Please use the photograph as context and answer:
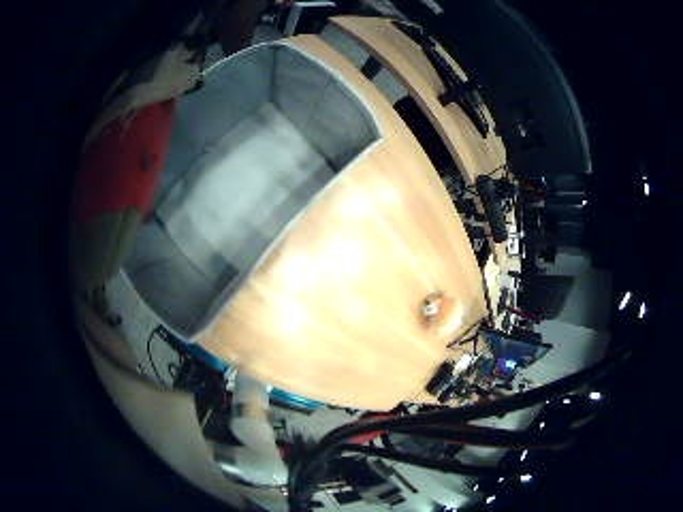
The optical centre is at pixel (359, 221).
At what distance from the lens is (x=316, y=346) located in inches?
12.24

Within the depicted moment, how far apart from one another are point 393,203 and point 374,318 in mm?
293

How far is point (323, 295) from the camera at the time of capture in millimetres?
317

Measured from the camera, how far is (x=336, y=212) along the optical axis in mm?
324

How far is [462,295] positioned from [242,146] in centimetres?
82.9

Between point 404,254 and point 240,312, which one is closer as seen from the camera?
point 240,312

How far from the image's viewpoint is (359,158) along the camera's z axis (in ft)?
0.544

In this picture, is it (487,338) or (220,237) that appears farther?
(487,338)

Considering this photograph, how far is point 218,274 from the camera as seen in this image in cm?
22.0

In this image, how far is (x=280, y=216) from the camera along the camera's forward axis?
26.5cm

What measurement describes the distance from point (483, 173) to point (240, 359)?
940 millimetres

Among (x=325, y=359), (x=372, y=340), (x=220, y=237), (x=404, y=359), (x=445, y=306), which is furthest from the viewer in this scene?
(x=404, y=359)

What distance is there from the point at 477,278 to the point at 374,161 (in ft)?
2.236

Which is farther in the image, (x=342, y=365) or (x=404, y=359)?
(x=404, y=359)

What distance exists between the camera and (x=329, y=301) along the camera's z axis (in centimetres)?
32.3

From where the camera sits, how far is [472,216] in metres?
0.581

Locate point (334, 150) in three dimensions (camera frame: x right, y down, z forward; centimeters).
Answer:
(-3.9, -14.3, 25.3)

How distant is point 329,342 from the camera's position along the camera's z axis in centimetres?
32.4

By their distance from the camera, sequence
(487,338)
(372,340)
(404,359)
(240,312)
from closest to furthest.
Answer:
(240,312) → (372,340) → (404,359) → (487,338)

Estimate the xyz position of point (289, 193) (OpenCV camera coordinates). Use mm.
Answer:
(-122, -73, 269)

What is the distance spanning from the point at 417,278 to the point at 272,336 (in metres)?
0.391

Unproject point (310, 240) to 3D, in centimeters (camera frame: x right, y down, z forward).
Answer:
(-9.0, 1.2, 30.4)

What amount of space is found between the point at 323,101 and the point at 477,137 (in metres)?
0.660
